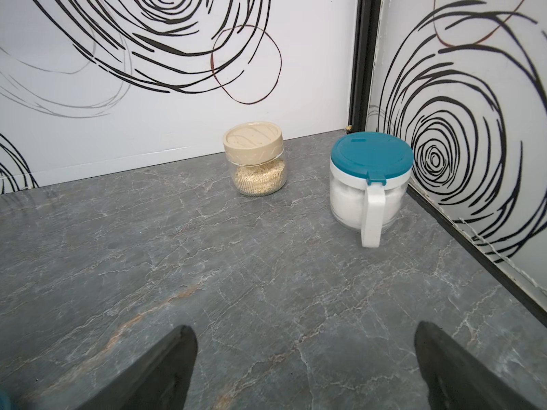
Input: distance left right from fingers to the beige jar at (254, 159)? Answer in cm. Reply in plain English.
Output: From here, 5.8 cm to the left.
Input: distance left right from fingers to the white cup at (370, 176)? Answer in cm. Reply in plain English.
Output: From here, 6.1 cm to the right.
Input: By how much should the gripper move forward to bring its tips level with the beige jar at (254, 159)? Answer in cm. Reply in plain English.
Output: Close to 21.5 cm.
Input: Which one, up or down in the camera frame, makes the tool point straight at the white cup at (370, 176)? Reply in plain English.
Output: Up.
